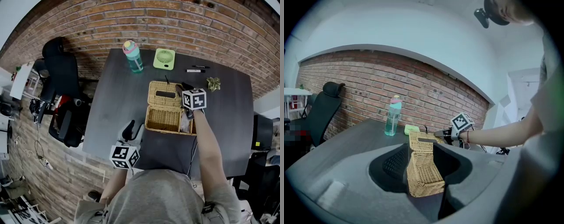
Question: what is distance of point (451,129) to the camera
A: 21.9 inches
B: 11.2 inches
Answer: B: 11.2 inches

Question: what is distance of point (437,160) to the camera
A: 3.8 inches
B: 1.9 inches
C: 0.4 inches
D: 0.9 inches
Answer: A: 3.8 inches

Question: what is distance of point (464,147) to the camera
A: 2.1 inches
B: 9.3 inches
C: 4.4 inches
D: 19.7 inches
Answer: B: 9.3 inches

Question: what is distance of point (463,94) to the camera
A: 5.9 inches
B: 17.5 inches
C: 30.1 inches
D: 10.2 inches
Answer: C: 30.1 inches

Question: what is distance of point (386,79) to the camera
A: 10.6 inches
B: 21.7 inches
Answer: B: 21.7 inches

